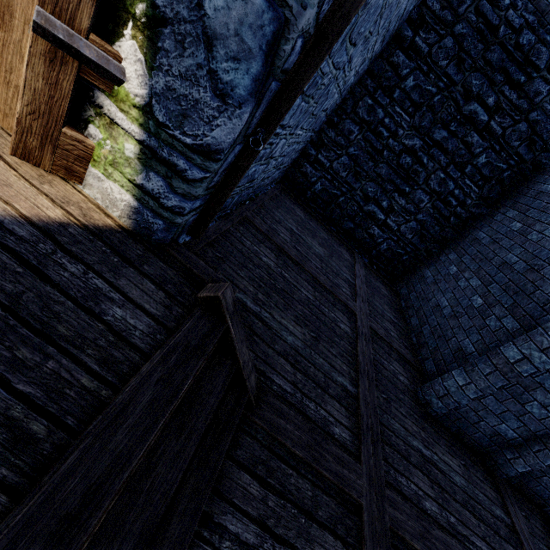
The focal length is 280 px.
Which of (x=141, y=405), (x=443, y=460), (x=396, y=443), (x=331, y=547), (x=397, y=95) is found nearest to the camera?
(x=141, y=405)

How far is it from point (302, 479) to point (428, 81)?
26.6 ft

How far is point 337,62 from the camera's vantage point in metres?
3.50

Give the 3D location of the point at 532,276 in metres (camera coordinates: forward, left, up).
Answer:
(4.82, -4.51, -0.02)

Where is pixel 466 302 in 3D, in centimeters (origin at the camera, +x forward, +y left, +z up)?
(563, -391, -57)

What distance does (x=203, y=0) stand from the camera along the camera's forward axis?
1.36 meters

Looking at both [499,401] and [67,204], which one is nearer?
[67,204]

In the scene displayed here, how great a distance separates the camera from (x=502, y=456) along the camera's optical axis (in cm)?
436

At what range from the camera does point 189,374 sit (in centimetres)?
156

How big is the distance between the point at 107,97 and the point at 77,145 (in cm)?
39

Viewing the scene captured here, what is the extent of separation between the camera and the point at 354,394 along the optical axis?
3418mm

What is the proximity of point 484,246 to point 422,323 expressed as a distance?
233 cm

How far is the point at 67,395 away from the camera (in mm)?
1179

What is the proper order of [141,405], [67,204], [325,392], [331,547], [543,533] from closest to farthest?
[141,405] → [67,204] → [331,547] → [325,392] → [543,533]

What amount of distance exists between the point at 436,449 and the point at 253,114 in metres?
4.68

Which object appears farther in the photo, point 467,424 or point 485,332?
point 485,332

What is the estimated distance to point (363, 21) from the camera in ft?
10.3

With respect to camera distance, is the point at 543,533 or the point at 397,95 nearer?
the point at 543,533

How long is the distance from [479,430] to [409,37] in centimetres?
784

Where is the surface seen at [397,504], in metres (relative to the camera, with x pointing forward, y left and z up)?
(2.66, -1.19, -2.23)

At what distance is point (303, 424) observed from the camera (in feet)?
8.36

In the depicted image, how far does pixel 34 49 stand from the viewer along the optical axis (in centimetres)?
147

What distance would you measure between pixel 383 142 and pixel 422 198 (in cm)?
178
